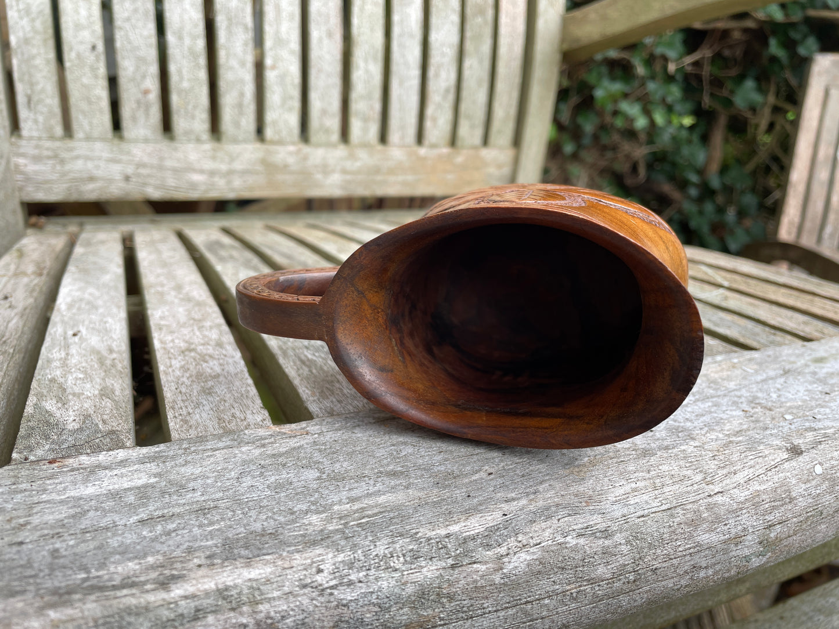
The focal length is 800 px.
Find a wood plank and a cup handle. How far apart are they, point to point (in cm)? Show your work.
Wood plank: pixel (247, 173), depth ≈ 76.1 cm
Cup handle: pixel (285, 303), depth ≈ 29.4 cm
Difference across the image ≈ 17.2 cm
Depth difference = 76.1 − 29.4 = 46.7 cm
Straight-line distance = √(difference across the image² + depth difference²) = √(17.2² + 46.7²) = 49.8 cm
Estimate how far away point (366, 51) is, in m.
0.77
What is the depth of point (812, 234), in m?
0.88
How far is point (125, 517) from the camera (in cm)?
25.2
